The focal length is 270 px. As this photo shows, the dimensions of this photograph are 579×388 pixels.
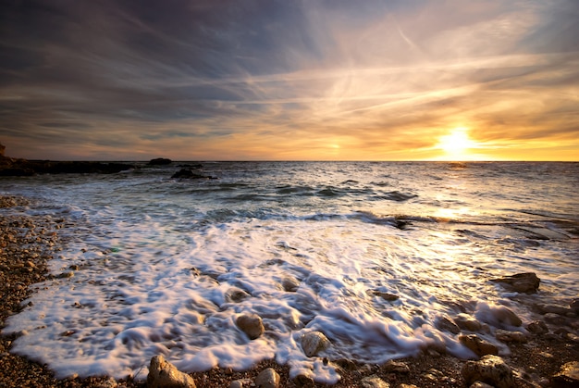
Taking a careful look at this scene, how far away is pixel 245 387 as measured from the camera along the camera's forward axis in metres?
2.20

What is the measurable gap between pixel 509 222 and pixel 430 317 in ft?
24.7

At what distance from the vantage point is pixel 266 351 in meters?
2.70

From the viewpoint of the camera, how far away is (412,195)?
15664 millimetres

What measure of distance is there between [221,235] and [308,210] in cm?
458

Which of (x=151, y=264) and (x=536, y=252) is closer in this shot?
(x=151, y=264)

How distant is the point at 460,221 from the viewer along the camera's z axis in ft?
29.2

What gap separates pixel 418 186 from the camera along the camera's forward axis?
69.9ft

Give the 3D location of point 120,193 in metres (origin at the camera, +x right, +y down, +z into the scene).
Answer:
(-9.40, -0.05, 14.87)

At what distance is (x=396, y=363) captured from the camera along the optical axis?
8.41 ft

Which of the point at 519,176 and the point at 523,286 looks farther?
the point at 519,176

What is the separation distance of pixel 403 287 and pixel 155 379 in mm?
3533

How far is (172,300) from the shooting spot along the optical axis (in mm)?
3574

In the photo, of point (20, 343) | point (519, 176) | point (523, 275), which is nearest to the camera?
point (20, 343)

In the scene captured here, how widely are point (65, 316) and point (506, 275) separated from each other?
654 centimetres

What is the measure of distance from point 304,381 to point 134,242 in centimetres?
527

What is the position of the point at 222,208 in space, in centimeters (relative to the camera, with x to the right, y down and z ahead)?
(-275, 61, 1095)

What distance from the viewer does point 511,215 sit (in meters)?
9.86

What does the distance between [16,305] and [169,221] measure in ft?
16.8

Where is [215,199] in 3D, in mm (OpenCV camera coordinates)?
(-3789, 282, 13594)

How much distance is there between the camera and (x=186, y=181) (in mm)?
23031

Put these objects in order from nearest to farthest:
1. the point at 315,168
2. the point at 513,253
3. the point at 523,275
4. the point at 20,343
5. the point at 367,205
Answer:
the point at 20,343 < the point at 523,275 < the point at 513,253 < the point at 367,205 < the point at 315,168

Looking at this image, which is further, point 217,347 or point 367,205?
point 367,205
